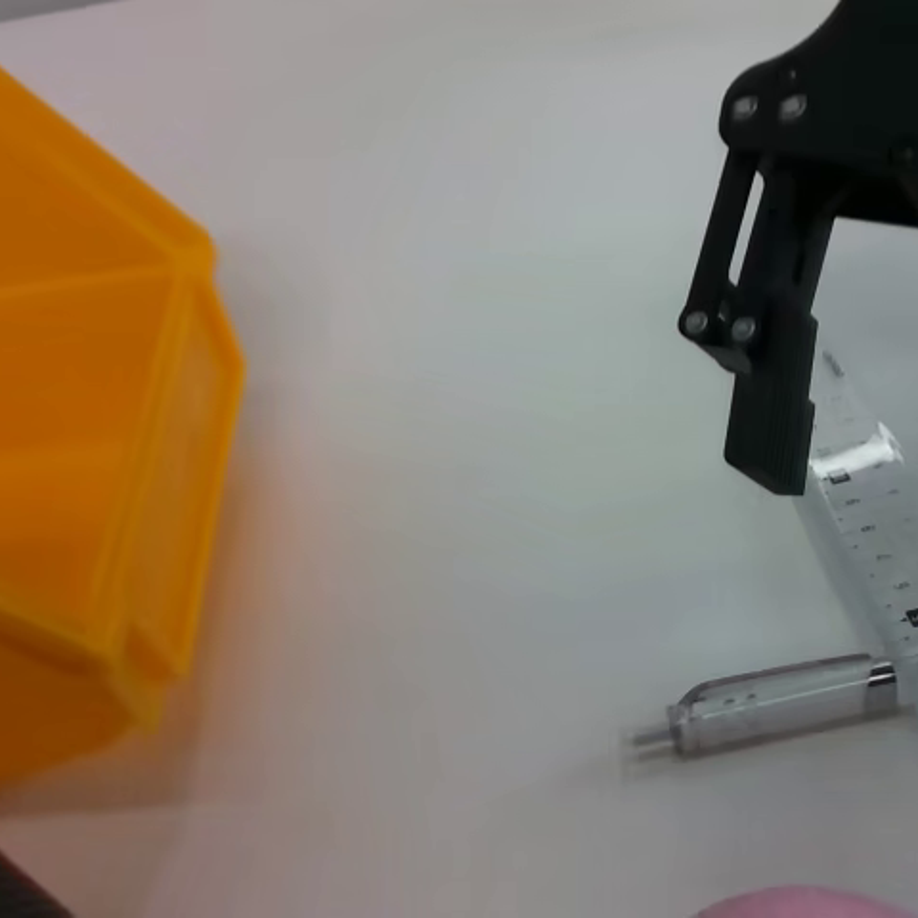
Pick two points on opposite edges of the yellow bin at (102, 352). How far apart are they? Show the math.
Physical size ~ 15.0 cm
Opposite edges: (103, 152), (103, 743)
Size in pixels = 743 - 152 = 591 px
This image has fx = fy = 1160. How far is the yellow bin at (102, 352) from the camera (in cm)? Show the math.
Depth = focal length * physical size / size in pixels = 1160 * 15.0 / 591 = 29.4 cm
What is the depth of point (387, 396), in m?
0.359
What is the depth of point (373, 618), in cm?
30.1
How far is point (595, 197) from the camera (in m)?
0.415
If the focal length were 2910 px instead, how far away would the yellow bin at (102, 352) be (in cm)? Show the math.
Depth = focal length * physical size / size in pixels = 2910 * 15.0 / 591 = 73.9 cm
